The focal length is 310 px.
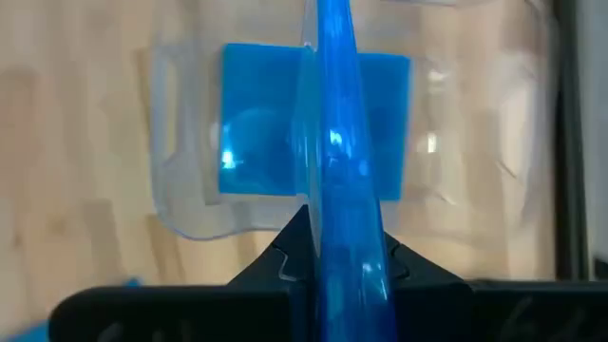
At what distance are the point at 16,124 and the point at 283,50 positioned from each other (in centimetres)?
24.8

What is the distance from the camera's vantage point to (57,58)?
0.269m

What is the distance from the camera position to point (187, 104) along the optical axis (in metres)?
0.283

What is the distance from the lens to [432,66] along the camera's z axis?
0.972 feet

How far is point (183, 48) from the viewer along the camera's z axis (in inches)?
10.90

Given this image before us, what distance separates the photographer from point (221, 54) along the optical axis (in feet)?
0.919

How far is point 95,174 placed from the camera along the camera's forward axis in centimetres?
28.3

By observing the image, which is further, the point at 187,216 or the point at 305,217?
the point at 187,216

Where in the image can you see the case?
(334, 142)

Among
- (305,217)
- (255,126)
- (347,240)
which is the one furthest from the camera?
(255,126)

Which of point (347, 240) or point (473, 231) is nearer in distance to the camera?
point (347, 240)

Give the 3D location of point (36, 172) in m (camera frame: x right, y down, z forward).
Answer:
(-0.243, 0.000, 0.279)

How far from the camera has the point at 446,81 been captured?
29.9 centimetres

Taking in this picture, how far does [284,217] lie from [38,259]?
0.235m

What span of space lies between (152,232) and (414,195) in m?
0.261

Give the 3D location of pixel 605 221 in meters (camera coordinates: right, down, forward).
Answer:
(0.325, 0.053, 0.327)

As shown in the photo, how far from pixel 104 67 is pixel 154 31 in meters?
0.056

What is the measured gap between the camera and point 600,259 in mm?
333
